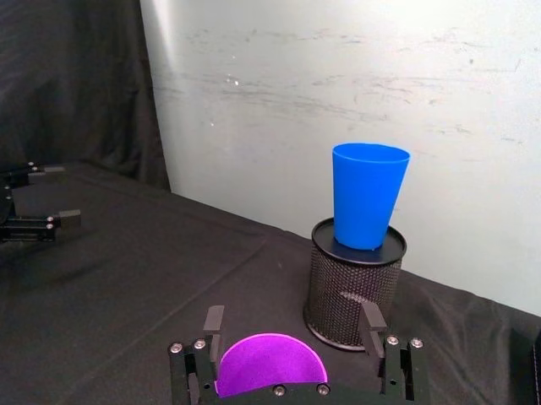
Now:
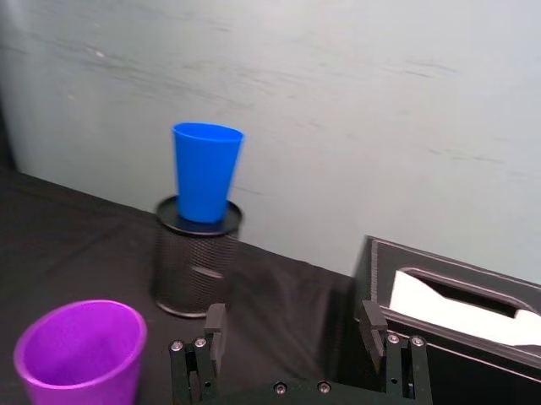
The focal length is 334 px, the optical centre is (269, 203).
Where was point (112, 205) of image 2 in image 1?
[255, 224]
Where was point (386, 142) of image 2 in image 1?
out of view
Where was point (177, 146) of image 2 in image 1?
[335, 168]
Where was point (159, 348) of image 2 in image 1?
hidden
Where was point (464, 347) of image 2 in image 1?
out of view
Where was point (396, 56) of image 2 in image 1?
out of view
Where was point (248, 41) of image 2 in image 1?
[382, 49]
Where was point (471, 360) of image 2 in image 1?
out of view
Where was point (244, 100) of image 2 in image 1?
[378, 111]
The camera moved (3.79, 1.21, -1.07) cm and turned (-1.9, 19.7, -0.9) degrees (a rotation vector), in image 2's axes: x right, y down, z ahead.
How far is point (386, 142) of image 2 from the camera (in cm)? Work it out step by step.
Match in image 1: out of view, so can't triangulate
Estimated depth ≈ 65.7 cm
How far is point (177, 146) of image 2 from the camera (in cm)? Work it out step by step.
Match in image 1: (335, 168)
Lens distortion: small
With the camera's turn undone = (335, 168) rotated by (1.9, -19.7, 0.9) degrees = (220, 157)
Disparity in x = 220 − 177 = 43 px
Pixels from centre = 220 − 269 = -49 px
Depth = (focal length × move right − pixels from centre × move ahead) / disparity = (334 × 3.79 − (-49) × (-1.07)) / 43 = (1265.86 − 52.43) / 43 = 1213.43 / 43 = 28.2 cm
